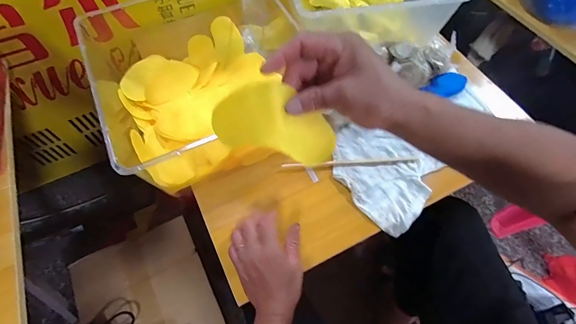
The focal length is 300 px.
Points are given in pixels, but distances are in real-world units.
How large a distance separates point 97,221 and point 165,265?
43.4 cm

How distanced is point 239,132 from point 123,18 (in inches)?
21.22

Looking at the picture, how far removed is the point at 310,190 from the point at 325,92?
0.841 ft

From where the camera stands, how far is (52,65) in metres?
0.651

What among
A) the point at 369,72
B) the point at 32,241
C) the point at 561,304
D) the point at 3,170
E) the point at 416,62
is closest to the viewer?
the point at 369,72

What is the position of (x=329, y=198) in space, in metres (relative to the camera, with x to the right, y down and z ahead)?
(0.065, 0.058, 0.481)

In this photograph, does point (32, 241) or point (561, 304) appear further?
point (32, 241)

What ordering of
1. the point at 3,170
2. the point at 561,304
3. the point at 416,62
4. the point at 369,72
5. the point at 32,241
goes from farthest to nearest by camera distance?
1. the point at 32,241
2. the point at 561,304
3. the point at 416,62
4. the point at 3,170
5. the point at 369,72

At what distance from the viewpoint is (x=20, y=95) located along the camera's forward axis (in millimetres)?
669

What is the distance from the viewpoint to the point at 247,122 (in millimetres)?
279

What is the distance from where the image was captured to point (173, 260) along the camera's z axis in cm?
73.5

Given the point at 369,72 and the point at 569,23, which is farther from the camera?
the point at 569,23

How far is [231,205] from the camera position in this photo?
47.9cm

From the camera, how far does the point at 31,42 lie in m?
0.598

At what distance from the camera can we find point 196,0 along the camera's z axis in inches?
27.32

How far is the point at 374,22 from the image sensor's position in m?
0.553

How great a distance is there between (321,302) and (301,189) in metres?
0.246

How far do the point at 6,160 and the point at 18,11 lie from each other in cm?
29.2

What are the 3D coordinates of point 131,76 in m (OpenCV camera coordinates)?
(-0.268, -0.146, 0.521)

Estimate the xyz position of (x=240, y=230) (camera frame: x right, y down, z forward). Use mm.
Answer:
(-63, 90, 403)

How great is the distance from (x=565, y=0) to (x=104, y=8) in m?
0.898

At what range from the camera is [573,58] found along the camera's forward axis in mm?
578

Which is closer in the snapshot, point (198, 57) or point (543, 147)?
point (543, 147)
